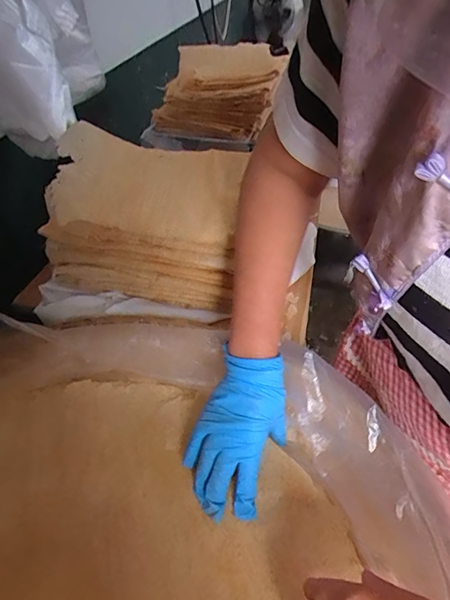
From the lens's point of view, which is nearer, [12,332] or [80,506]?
[80,506]

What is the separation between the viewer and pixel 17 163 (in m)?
0.74

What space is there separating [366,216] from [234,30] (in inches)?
83.38

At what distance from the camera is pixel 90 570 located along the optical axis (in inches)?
15.52

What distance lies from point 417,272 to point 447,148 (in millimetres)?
76

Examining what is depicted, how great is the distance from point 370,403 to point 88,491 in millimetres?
321

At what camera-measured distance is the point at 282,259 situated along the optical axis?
42.8 cm

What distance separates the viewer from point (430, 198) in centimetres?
21.4

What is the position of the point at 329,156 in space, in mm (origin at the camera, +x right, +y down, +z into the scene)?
(86, -118, 332)

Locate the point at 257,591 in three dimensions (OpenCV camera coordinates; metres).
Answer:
(0.030, 0.271, 0.373)

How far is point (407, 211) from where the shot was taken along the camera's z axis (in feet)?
0.76

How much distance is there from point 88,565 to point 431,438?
35.6 centimetres

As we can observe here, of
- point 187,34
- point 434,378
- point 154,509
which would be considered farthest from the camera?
point 187,34

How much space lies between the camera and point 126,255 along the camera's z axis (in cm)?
54.5

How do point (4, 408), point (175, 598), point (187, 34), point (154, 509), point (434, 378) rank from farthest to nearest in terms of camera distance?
point (187, 34), point (4, 408), point (154, 509), point (175, 598), point (434, 378)

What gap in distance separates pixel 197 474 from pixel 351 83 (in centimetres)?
39.0

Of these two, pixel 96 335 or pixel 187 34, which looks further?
pixel 187 34

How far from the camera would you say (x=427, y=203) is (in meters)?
0.22

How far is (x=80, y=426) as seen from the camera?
1.638 ft

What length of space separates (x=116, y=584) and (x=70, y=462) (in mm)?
143

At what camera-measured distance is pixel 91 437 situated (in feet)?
1.61

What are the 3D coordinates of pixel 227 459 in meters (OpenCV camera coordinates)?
(0.002, 0.167, 0.420)

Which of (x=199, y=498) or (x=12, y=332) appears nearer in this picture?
(x=199, y=498)
